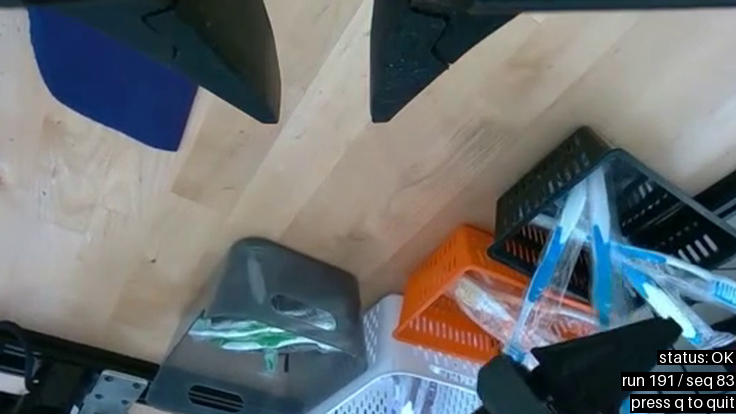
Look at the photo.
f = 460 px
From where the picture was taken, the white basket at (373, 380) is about 15.0 in away.
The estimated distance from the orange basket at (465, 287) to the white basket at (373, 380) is 4.4 in.
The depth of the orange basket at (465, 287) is 13.8 in.
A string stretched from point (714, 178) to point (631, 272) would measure 3.8 in.
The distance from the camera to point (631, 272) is 13.3 in.
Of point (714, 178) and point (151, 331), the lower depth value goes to point (714, 178).
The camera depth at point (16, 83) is 11.2 in.
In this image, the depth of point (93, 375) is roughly 20.1 in.
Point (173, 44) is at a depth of 2.6 in.
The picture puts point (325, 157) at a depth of 12.8 in.
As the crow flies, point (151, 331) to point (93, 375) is 3.7 in.
